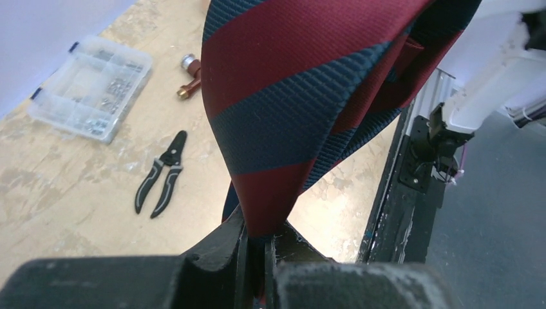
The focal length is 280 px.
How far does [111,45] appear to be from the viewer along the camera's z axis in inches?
21.89

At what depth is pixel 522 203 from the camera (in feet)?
2.150

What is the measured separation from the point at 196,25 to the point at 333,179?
49.3cm

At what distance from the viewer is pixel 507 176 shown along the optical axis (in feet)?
2.224

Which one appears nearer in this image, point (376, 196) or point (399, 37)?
point (399, 37)

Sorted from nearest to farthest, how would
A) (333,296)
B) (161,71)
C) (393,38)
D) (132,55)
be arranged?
(333,296), (393,38), (132,55), (161,71)

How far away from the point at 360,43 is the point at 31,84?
26.47 inches

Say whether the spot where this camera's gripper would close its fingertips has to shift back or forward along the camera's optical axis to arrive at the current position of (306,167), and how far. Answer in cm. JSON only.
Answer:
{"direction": "back", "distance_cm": 7.3}

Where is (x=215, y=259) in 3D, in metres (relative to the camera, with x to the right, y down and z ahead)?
(-0.015, 0.026, 0.070)

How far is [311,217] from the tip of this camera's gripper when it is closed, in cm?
42.1

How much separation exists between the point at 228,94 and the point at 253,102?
0.033 feet

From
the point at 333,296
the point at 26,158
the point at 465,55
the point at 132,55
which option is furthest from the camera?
the point at 465,55

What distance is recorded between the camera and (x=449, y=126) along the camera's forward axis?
20.37 inches

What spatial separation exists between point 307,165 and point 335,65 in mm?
26

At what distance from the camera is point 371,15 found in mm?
61

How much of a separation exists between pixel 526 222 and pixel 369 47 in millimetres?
822

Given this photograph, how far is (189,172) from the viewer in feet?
1.752

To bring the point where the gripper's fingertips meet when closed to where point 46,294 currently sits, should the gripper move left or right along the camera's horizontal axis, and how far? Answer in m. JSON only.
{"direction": "left", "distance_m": 0.018}

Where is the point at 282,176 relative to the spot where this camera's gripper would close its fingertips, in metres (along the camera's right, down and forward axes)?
(0.009, -0.019, -0.070)

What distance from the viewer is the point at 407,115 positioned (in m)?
0.698

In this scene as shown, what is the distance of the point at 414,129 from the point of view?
2.195 feet

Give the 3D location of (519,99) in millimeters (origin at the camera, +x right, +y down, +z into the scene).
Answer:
(636, -147, 720)

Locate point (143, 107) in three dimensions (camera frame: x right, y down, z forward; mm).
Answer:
(-270, -98, 564)

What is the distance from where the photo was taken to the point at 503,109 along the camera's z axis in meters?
0.762

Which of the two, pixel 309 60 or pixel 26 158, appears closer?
pixel 309 60

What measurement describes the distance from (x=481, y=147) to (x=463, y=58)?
9.49 inches

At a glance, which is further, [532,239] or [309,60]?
[532,239]
